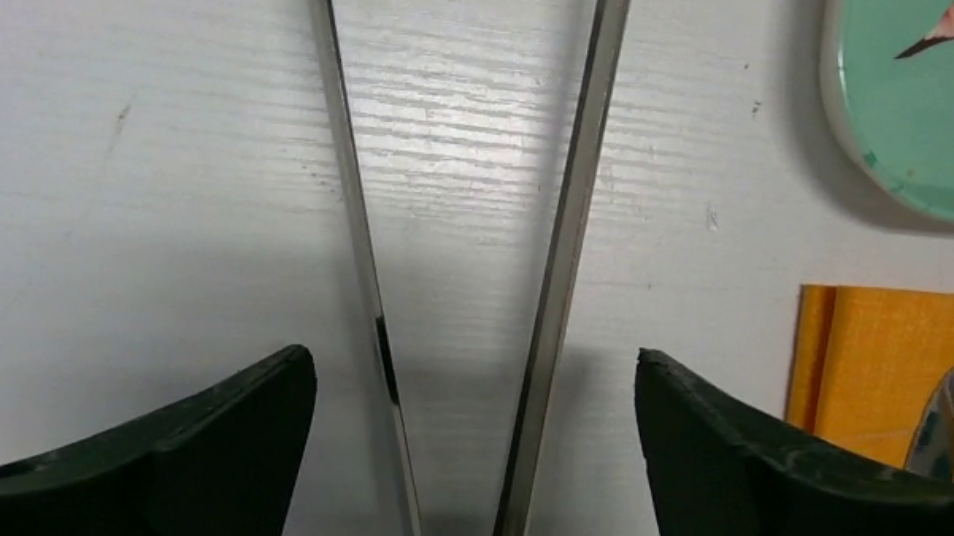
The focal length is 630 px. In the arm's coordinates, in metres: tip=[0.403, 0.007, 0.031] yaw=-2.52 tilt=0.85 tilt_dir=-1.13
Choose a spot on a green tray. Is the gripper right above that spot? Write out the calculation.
Green tray: pixel (921, 0)
Spot straight below the gripper: (461, 352)
Offset right in the picture ≈ 0.132 m
Offset up in the picture ≈ 0.100 m
Picture right, in the arm's axes = (cos(yaw), sin(yaw)) = (cos(-2.52), sin(-2.52)) = (-0.813, -0.582)
Picture up, in the arm's axes = (-sin(yaw), cos(yaw)) = (0.582, -0.813)
Move = offset right · picture right + offset up · picture up = 0.132 · (-0.813, -0.582) + 0.100 · (0.582, -0.813) = (-0.049, -0.158) m
Goal = tip + move = (0.403, 0.007) + (-0.049, -0.158) = (0.354, -0.151) m
Length of the move = √((-0.049)² + (-0.158)²) = 0.165 m
Lined up (within 0.02 m)? 0.165 ≥ 0.02, so no
